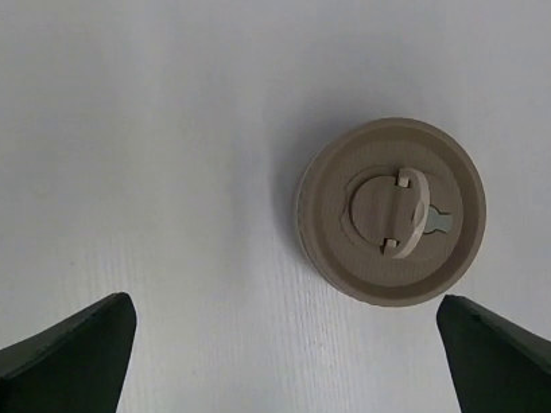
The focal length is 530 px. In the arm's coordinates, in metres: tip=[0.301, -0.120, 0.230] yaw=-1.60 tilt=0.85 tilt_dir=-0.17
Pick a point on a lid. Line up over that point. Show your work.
Lid: pixel (390, 202)
Spot straight below the gripper: (243, 261)
Gap right in the picture ≈ 0.084 m
Gap up in the picture ≈ 0.040 m
Picture right, in the arm's axes = (cos(yaw), sin(yaw)) = (cos(-1.60), sin(-1.60)) = (-0.029, -1.000)
Picture up, in the arm's axes = (-sin(yaw), cos(yaw)) = (1.000, -0.029)
Move = gap right * picture right + gap up * picture up = 0.084 * (-0.029, -1.000) + 0.040 * (1.000, -0.029) = (0.038, -0.085) m
Goal = tip + move = (0.301, -0.120) + (0.038, -0.085) = (0.339, -0.205) m
Length of the move = sqrt(0.038^2 + (-0.085)^2) = 0.093 m
Lined up to begin with (within 0.02 m)? 0.093 >= 0.02, so no
